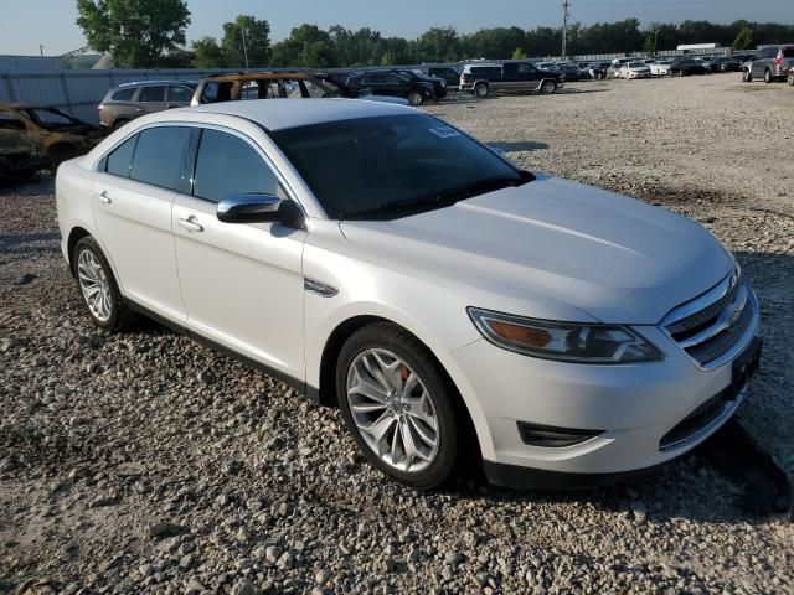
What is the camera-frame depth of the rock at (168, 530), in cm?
292.4
